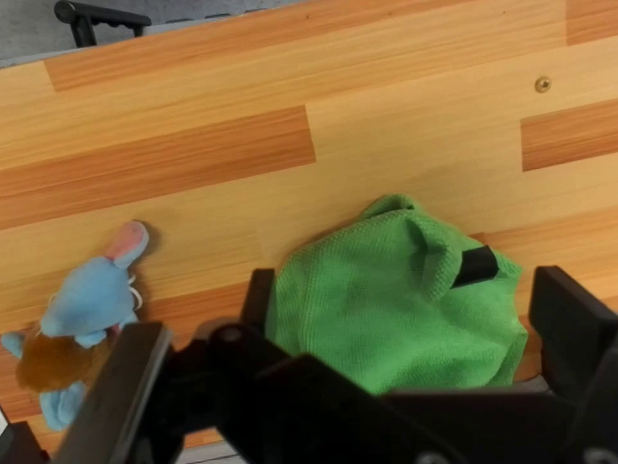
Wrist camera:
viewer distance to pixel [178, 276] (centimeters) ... 27.3
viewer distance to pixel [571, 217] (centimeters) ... 26.0
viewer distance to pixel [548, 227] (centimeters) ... 26.3
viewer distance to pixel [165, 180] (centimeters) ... 25.4
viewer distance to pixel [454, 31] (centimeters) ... 23.3
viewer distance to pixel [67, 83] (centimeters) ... 24.5
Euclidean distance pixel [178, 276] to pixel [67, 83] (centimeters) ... 11.5
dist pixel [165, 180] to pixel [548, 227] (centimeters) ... 21.3
